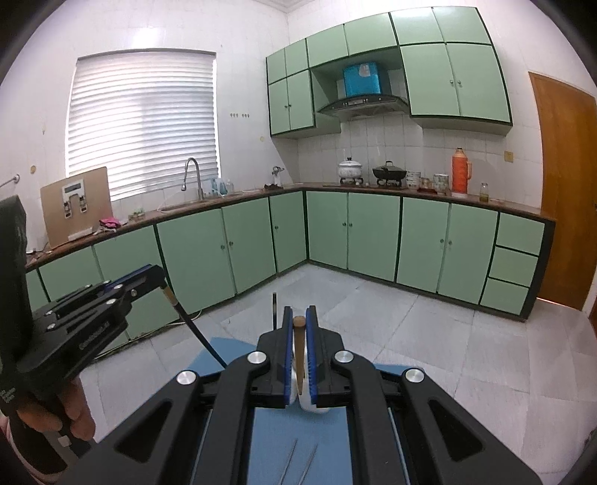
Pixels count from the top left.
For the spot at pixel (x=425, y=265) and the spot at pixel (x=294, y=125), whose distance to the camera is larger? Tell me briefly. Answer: My answer is the spot at pixel (x=294, y=125).
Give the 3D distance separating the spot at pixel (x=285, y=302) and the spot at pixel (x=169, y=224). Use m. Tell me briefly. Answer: ~1.0m
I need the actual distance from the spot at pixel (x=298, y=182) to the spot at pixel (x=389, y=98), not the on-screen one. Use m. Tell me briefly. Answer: Approximately 1.7m.
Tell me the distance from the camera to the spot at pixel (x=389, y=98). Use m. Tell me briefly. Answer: Approximately 1.4m.
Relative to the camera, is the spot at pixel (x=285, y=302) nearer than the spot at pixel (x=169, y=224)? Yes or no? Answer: no
